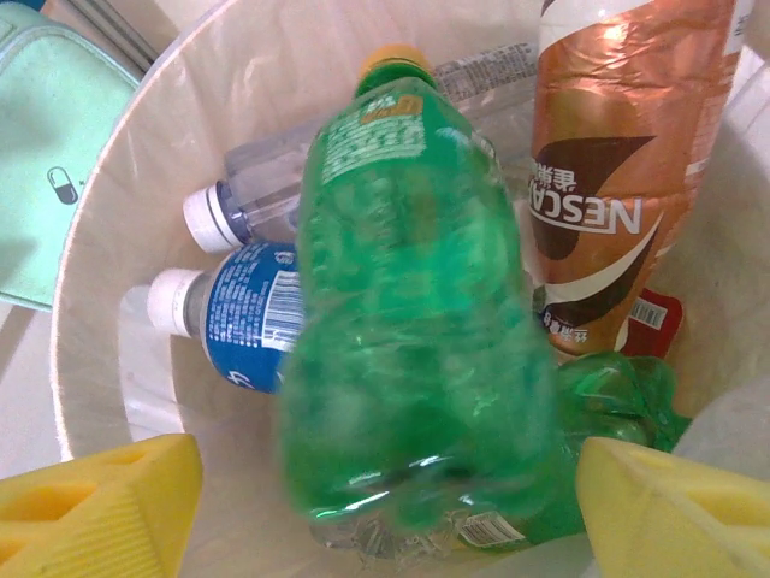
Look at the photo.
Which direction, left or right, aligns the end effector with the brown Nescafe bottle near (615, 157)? Right.
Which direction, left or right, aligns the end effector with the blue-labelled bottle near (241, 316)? Left.
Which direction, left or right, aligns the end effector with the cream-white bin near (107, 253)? Left.
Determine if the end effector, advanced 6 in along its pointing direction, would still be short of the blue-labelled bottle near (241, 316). Nope.
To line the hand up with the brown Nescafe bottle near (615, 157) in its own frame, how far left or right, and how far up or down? Right by 6.6 cm, up by 4.5 cm.
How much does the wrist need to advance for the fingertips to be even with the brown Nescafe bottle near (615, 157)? 7.3 cm.
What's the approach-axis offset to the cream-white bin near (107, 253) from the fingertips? 10.8 cm.
